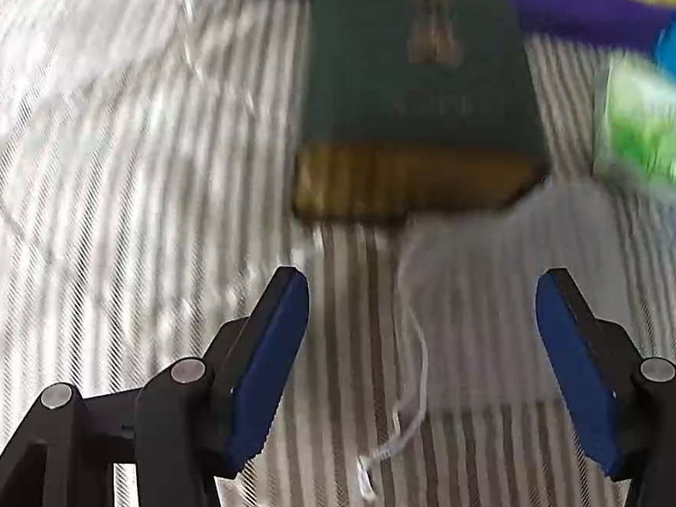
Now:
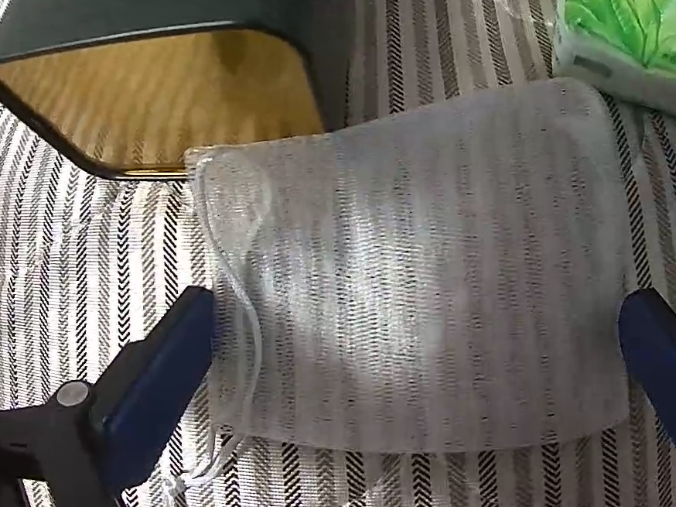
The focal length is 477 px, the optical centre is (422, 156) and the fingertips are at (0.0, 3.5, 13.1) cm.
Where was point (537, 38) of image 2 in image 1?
[578, 143]
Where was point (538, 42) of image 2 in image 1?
[580, 146]
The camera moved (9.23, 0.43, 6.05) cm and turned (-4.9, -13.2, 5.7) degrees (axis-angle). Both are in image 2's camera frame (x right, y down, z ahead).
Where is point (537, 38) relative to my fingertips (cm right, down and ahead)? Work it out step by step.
Match in image 1: (578, 143)
Lens distortion: small
Corrected for the turn = (578, 143) rotated by (4.9, 13.2, -5.7) degrees = (709, 75)
Shift in x = 709 - 537 = 172 px
Pixels from centre = 709 - 422 = 287 px
Depth = (focal length * move right - pixels from centre * move ahead) / shift = (477 * 9.23 - 287 * 6.05) / 172 = (4402.71 - 1736.35) / 172 = 2666.36 / 172 = 15.5 cm
Right of the camera ~ 3.9 cm
Down from the camera ~ -4.0 cm
Offset = (right, down, depth) - fingertips = (3.9, -4.0, 15.5) - (0.0, 3.5, 13.1) = (3.9, -7.5, 2.4) cm
Between the fingers? no
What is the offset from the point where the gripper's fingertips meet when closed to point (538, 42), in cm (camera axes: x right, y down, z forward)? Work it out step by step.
Match in image 1: (580, 146)
Lens distortion: small
Corrected for the turn = (580, 146) rotated by (4.9, 13.2, -5.7) degrees = (712, 78)
Shift in x = 712 - 538 = 174 px
Pixels from centre = 712 - 422 = 290 px
Depth = (focal length * move right - pixels from centre * move ahead) / shift = (477 * 9.23 - 290 * 6.05) / 174 = (4402.71 - 1754.5) / 174 = 2648.21 / 174 = 15.2 cm
Right of the camera ~ 3.9 cm
Down from the camera ~ -3.8 cm
Offset = (right, down, depth) - fingertips = (3.9, -3.8, 15.2) - (0.0, 3.5, 13.1) = (3.9, -7.3, 2.1) cm
Between the fingers? no
